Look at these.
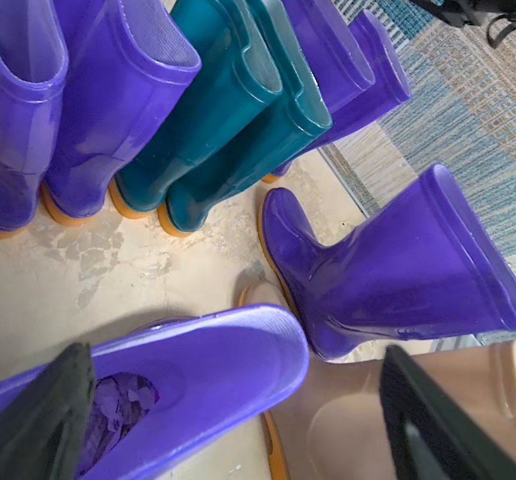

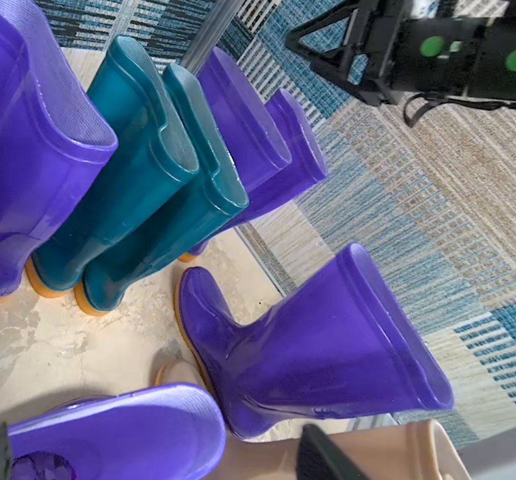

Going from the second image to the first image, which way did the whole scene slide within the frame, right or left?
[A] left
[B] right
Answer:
B
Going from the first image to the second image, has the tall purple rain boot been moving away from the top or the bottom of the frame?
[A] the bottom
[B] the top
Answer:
B
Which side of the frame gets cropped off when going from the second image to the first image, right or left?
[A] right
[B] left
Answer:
A
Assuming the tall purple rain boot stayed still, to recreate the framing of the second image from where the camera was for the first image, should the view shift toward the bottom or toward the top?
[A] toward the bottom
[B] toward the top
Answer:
B
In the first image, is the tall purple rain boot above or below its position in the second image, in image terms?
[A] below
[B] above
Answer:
B
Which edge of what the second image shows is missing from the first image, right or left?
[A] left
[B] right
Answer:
B
